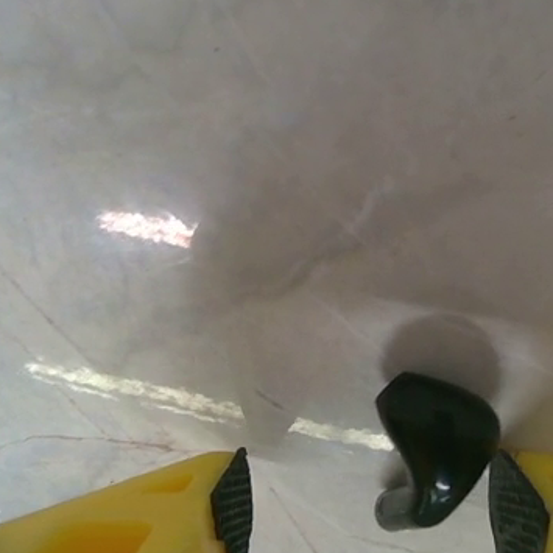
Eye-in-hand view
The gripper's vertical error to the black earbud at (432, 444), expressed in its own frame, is 13 mm up.
